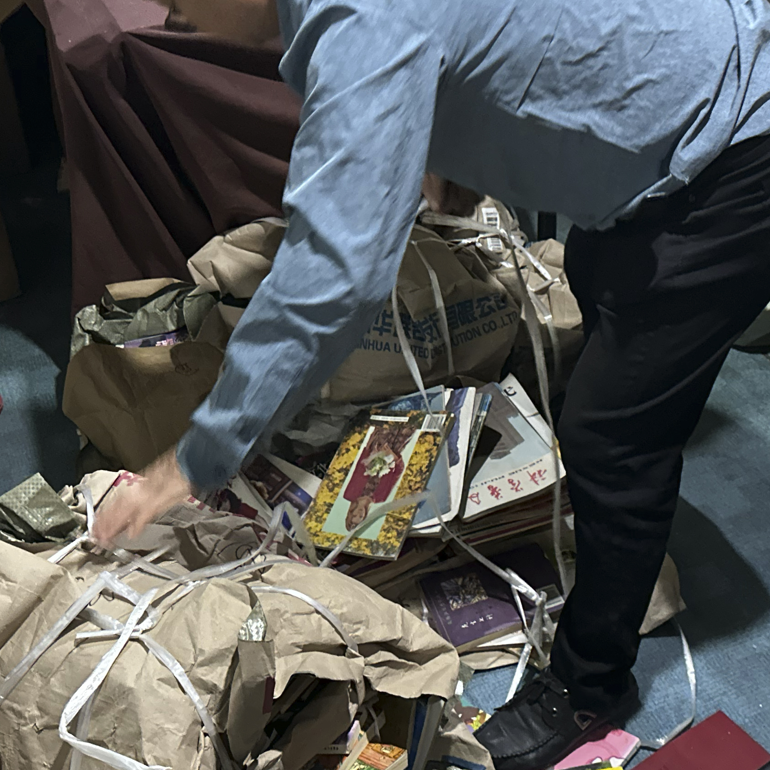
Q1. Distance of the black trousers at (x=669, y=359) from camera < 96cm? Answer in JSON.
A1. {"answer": false}

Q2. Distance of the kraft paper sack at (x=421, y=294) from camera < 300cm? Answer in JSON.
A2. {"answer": true}

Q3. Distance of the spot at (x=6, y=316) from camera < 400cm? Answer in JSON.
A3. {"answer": true}

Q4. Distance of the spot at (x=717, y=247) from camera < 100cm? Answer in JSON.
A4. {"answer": false}

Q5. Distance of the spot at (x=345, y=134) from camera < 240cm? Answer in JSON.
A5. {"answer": true}

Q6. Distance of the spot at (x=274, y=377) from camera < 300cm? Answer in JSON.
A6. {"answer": true}

